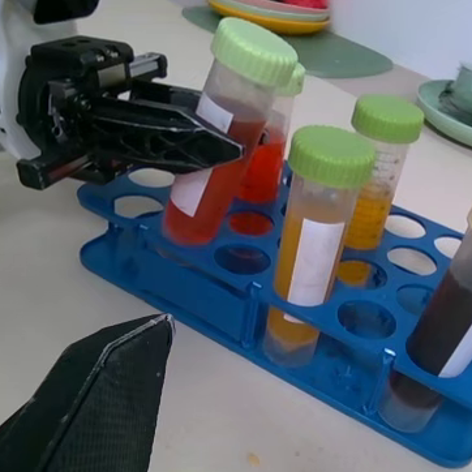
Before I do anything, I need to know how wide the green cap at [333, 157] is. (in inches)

1.3

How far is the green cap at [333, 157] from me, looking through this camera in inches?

7.9

